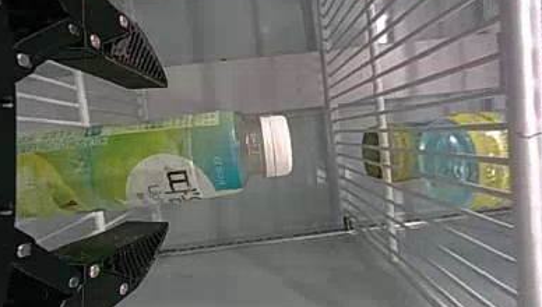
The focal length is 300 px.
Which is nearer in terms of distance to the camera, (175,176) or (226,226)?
(175,176)

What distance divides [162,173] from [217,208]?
0.302 metres

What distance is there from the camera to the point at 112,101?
42.1 centimetres

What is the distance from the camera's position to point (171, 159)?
18.0cm

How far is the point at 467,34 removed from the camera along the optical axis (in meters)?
0.164

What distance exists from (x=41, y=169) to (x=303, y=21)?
40.7 centimetres

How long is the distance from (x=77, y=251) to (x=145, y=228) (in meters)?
0.049

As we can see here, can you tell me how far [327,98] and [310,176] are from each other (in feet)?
0.404

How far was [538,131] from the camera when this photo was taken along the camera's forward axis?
0.131 metres

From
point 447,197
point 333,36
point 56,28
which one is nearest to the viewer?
point 56,28

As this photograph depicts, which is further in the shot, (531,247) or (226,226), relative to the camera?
(226,226)

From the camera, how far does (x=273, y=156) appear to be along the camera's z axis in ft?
0.637

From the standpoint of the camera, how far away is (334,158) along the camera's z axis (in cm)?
46.9

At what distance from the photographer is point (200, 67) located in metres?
0.448

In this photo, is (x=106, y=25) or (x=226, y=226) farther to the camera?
(x=226, y=226)

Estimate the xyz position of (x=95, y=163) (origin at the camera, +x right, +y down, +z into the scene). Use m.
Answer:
(-0.103, 0.006, 0.177)

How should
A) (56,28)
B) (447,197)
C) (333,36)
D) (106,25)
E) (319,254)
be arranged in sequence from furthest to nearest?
1. (333,36)
2. (319,254)
3. (447,197)
4. (106,25)
5. (56,28)

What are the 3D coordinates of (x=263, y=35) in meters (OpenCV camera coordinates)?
(-0.012, -0.182, 0.467)

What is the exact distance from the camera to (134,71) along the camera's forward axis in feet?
0.515

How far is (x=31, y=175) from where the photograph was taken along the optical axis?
0.175 meters

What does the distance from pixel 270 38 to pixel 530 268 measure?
0.420 m

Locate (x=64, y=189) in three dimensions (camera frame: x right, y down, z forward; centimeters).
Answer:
(-12.3, 2.1, 17.9)

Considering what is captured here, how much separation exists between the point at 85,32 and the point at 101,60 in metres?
0.018
